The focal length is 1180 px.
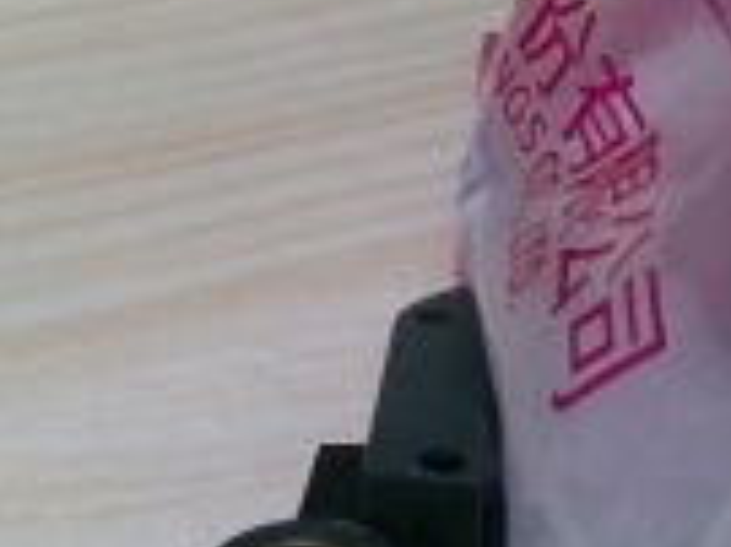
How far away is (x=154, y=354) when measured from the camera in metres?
0.164

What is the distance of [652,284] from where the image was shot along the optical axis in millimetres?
88

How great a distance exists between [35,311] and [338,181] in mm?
46

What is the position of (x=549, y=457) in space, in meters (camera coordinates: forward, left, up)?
(0.085, -0.014, -0.014)

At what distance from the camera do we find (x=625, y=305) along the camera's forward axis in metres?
0.089

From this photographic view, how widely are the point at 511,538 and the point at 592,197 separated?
0.103 ft

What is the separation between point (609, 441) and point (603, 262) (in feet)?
0.056

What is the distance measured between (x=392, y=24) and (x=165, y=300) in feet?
0.201

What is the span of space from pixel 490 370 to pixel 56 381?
0.083 metres

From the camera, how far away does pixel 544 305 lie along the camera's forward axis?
9.6cm

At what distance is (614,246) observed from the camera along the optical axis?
94 mm

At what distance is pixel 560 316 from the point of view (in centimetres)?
9.4

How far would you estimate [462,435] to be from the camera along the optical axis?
0.300 ft

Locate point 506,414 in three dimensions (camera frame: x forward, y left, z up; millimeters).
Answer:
(92, -11, -11)

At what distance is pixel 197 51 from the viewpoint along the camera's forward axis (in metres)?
0.199

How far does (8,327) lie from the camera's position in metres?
0.171

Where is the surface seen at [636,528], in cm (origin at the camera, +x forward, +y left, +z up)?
(7.6, -1.8, -1.7)
